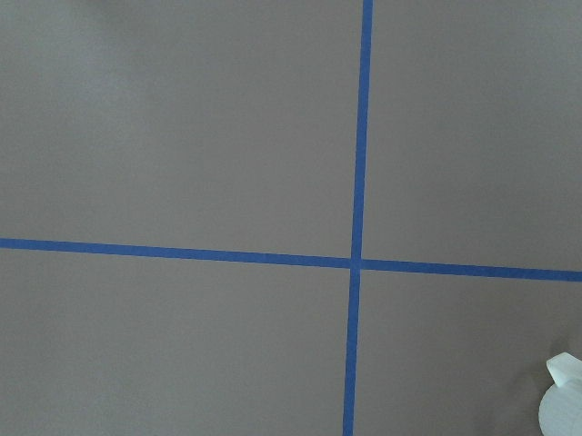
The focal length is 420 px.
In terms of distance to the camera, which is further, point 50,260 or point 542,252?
point 50,260

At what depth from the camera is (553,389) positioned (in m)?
0.385

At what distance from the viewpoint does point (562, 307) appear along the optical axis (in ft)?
1.312

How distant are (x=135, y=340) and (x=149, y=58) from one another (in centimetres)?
28.9

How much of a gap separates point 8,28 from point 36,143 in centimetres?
13.2

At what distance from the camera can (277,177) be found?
42.4cm

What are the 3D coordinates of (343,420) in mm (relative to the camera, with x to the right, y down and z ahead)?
(50, 192, 406)

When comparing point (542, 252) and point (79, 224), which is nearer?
point (542, 252)

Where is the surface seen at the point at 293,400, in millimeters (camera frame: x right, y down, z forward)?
(2, 174, 410)

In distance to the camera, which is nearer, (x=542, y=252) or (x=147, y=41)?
(x=542, y=252)

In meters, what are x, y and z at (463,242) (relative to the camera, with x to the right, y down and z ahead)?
(0.166, 0.022, 0.409)

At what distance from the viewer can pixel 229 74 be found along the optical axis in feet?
1.420

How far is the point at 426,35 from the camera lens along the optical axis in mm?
424

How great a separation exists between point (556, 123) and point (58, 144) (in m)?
0.501

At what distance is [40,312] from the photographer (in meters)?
0.430

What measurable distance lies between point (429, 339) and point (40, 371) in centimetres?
38.9

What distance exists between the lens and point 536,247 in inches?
15.93

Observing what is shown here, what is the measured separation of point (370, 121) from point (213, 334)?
0.864 feet

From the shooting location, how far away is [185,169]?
430 millimetres

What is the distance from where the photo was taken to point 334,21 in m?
0.429

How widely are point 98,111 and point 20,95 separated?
8.8 centimetres
